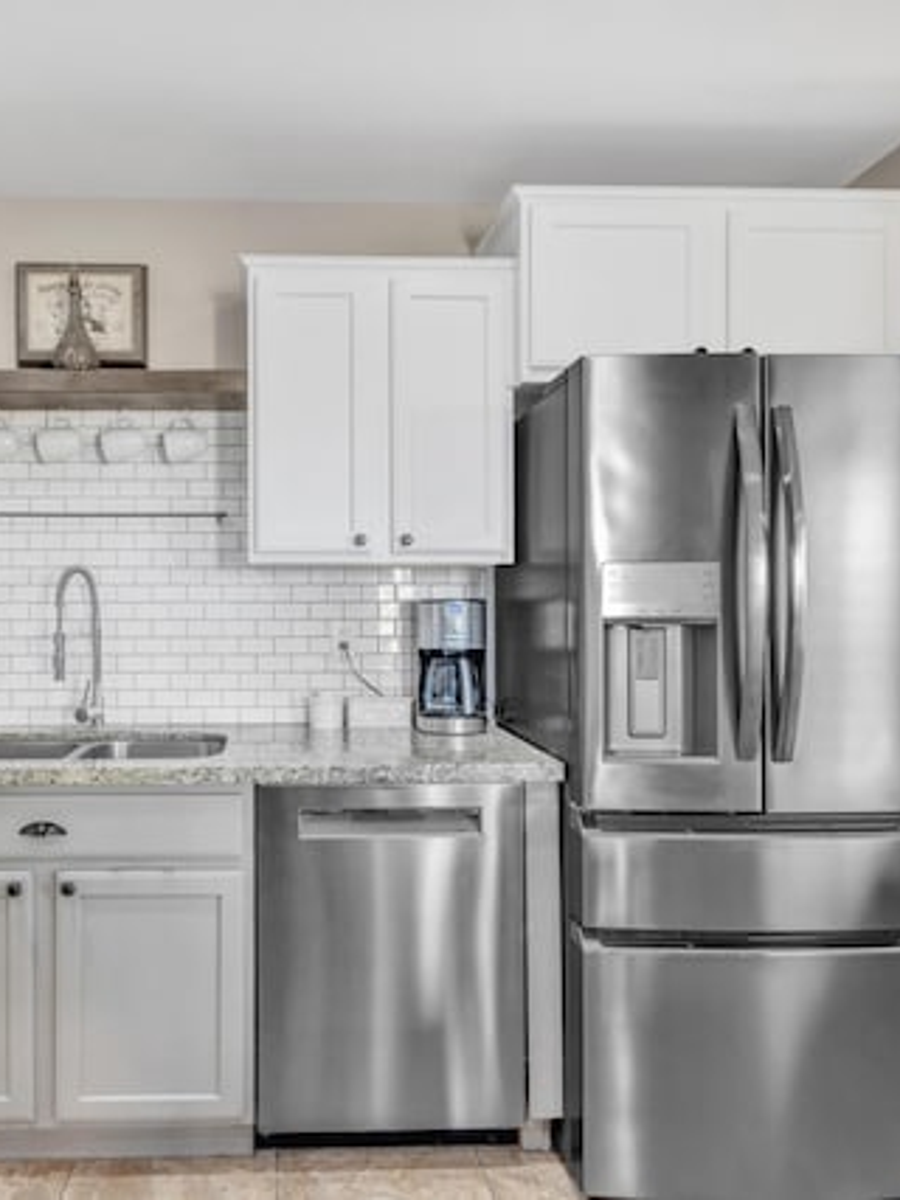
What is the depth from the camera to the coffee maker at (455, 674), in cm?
307.0
